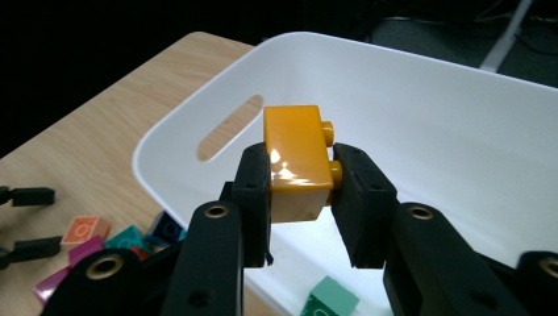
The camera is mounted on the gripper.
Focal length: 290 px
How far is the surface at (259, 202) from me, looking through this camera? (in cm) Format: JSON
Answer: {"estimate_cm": 7.7}
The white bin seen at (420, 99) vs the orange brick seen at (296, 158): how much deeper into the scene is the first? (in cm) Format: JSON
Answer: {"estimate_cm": 11.5}
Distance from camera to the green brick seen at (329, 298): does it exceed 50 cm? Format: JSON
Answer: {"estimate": false}
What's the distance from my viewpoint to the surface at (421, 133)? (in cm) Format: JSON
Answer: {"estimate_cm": 23.4}
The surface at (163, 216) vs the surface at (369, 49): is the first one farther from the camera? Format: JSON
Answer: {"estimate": true}
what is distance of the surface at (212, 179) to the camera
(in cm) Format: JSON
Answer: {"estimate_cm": 25.5}
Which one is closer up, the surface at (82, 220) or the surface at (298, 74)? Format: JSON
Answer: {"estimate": "surface at (298, 74)"}
